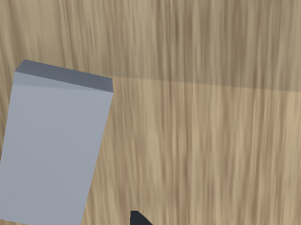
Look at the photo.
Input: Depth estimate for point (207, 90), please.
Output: 24.7 centimetres
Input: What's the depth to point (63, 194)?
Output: 22.7 centimetres
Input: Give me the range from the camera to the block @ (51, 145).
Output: 21.7 centimetres
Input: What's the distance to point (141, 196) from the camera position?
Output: 26.5 centimetres
